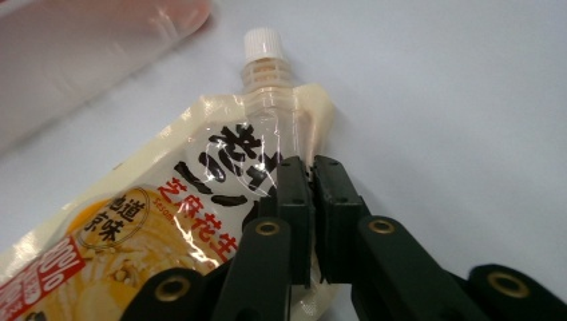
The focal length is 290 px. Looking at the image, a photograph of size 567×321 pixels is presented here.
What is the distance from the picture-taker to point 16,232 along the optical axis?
4.48 inches

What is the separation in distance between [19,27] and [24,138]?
0.05 metres

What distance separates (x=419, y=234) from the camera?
0.349ft

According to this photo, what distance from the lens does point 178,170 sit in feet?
0.36

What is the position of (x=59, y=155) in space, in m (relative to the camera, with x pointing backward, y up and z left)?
(-0.127, 0.002, 0.099)

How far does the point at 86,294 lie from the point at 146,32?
104 millimetres

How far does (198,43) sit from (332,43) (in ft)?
0.23

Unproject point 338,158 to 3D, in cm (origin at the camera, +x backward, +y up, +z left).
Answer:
(-11.8, 0.1, -2.3)

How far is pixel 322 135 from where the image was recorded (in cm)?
10.4

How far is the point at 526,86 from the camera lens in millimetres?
132

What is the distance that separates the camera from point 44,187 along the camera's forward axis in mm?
121

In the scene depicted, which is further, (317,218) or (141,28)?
(141,28)

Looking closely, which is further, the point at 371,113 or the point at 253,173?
the point at 371,113

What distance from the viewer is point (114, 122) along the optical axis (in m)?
0.13

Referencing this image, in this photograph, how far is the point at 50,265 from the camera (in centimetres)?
9.2

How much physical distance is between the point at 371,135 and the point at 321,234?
6.2 cm

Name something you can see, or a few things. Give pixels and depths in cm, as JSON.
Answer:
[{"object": "white cap", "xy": [264, 44], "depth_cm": 11.9}]
